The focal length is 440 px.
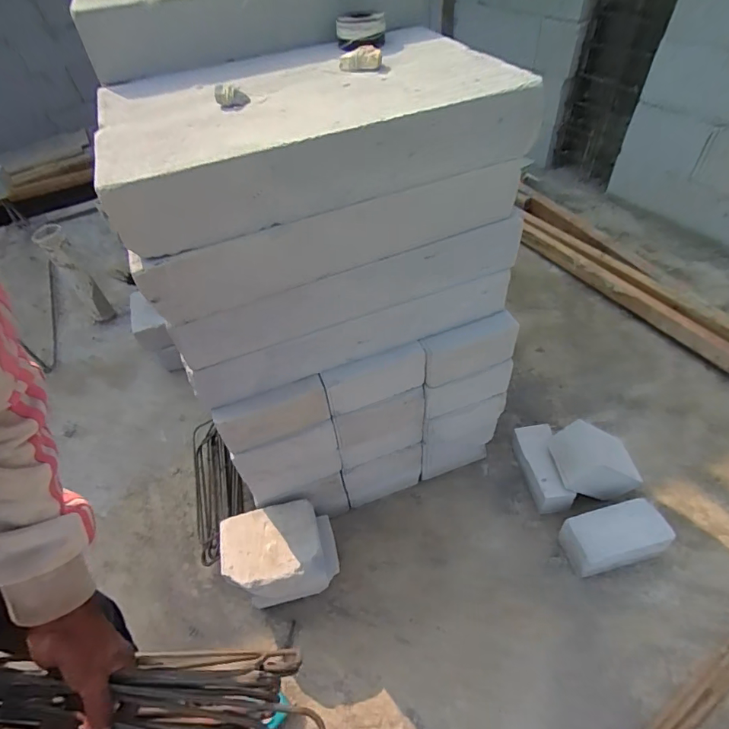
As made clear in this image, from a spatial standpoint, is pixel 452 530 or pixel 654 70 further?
pixel 654 70

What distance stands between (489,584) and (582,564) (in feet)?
0.69

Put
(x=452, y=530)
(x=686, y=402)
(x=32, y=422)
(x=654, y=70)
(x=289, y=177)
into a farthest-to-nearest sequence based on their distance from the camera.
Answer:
1. (x=654, y=70)
2. (x=686, y=402)
3. (x=452, y=530)
4. (x=289, y=177)
5. (x=32, y=422)

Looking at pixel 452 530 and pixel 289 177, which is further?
pixel 452 530

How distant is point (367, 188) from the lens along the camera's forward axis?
61.6 cm

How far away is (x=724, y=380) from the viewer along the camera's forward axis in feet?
4.55

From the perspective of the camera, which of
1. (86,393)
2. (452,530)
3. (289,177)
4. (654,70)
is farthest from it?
(654,70)

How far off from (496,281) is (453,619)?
737 mm

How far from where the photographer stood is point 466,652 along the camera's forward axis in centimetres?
93.4

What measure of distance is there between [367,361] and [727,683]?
0.95 metres

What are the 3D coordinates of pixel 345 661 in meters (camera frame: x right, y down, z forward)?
(-0.041, 0.633, 0.944)

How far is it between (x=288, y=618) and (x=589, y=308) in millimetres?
1433

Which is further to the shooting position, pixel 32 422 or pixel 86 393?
pixel 86 393

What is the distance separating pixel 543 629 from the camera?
94.6 cm

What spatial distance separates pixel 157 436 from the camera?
1.37 metres

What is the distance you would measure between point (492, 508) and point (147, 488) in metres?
0.96

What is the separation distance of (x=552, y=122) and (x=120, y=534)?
2562 mm

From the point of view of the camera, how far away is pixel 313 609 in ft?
3.32

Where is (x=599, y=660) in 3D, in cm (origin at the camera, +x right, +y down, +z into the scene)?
(48.2, 60.7, 91.1)

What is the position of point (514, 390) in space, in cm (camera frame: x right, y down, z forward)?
(46.6, 8.1, 137.5)

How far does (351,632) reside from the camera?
98.0cm

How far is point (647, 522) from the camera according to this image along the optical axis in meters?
0.98

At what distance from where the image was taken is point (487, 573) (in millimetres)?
1042
